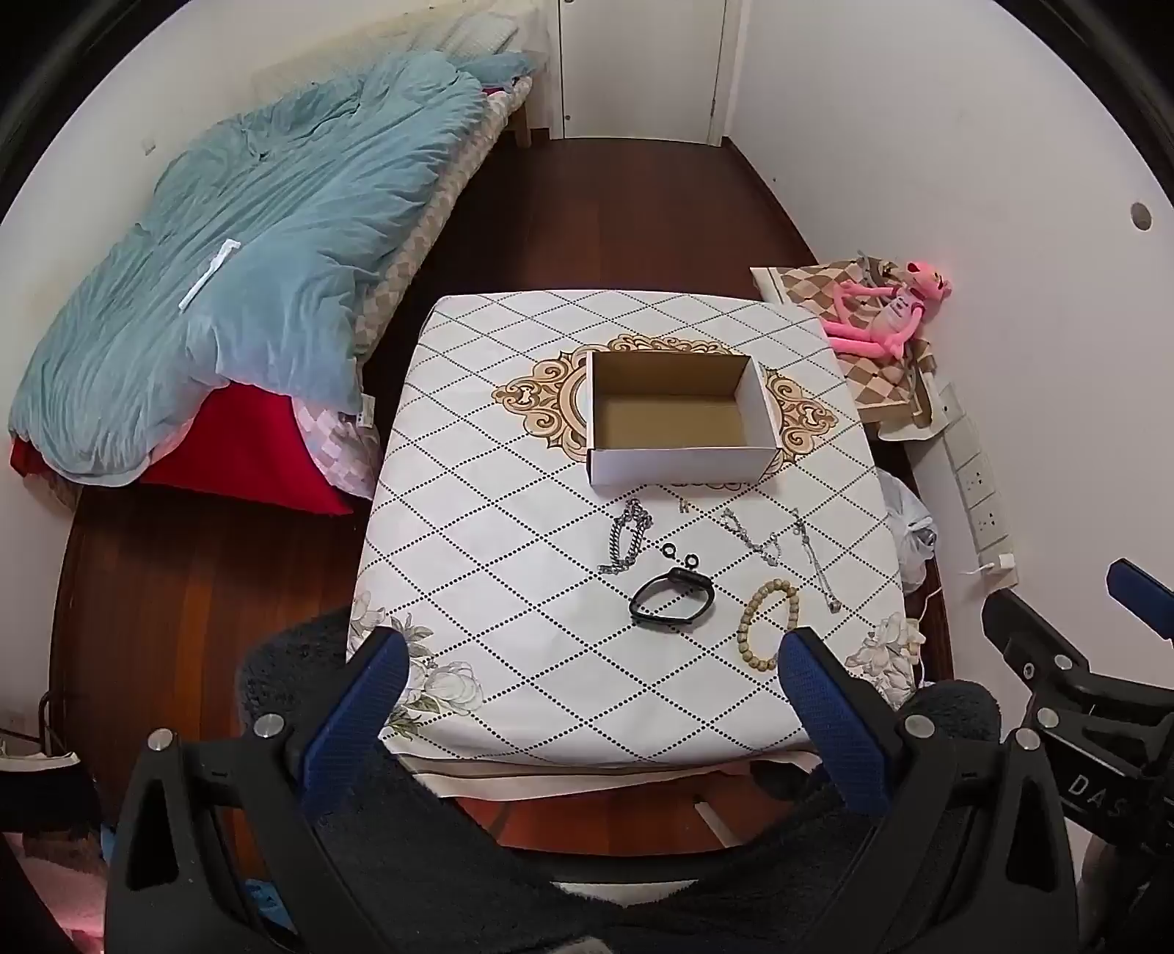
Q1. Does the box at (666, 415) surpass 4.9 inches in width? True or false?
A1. true

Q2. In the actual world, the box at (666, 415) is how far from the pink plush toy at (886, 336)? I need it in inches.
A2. 24.1 inches

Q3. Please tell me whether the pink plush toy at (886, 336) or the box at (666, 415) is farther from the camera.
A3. the pink plush toy

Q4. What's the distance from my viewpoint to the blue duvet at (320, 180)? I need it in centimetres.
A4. 59.5 centimetres

